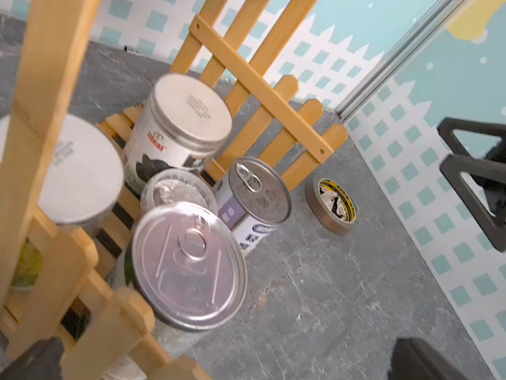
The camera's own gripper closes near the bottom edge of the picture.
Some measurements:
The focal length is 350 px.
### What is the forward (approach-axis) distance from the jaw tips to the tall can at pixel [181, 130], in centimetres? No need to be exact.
22 centimetres

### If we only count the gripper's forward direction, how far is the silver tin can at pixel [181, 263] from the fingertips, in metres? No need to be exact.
0.10 metres

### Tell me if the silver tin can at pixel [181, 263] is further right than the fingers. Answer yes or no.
no

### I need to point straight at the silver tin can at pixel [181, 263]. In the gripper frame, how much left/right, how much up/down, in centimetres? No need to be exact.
2 centimetres to the left, 5 centimetres down

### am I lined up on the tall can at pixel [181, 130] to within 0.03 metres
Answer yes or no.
no

